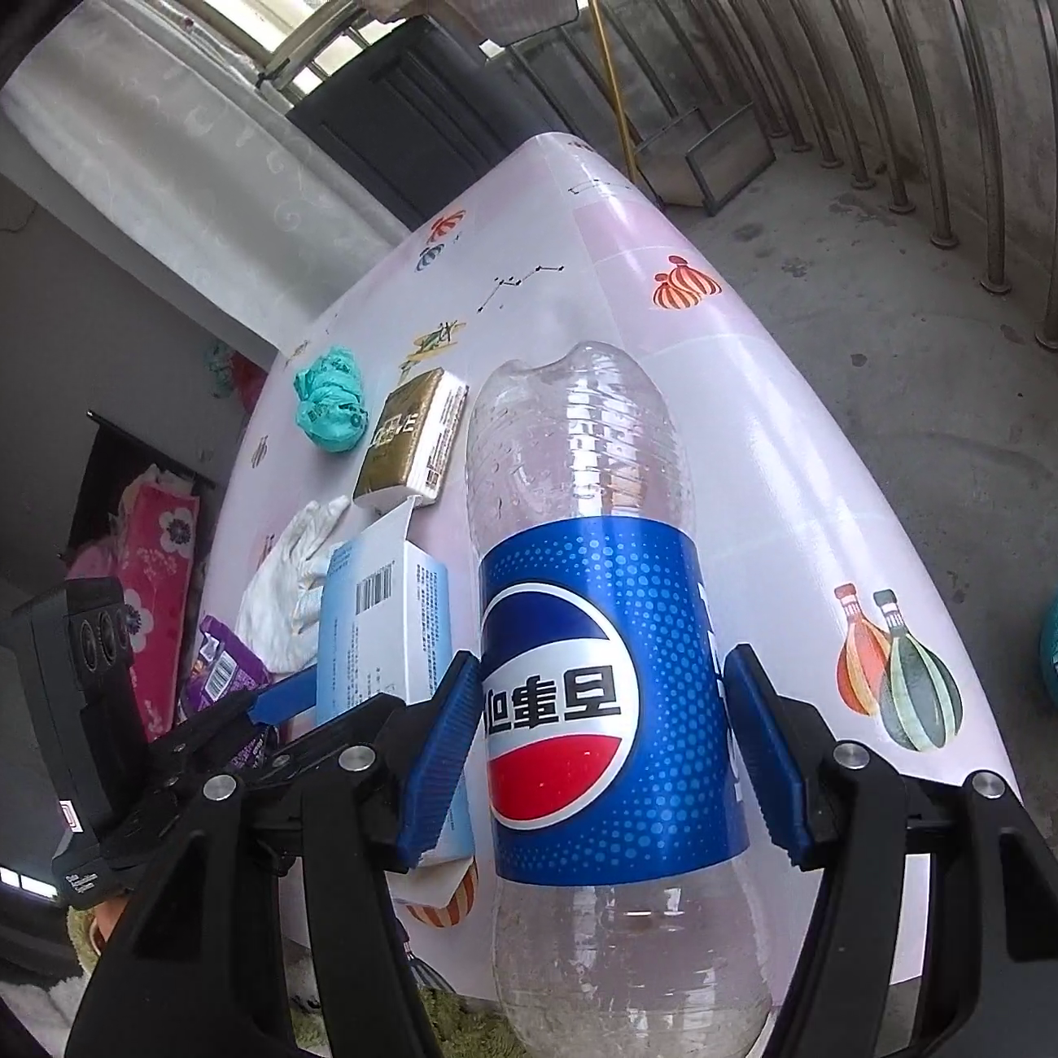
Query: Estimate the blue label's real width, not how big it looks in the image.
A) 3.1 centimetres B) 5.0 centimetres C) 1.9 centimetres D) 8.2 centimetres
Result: B
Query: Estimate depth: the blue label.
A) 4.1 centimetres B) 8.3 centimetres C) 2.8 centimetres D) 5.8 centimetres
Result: B
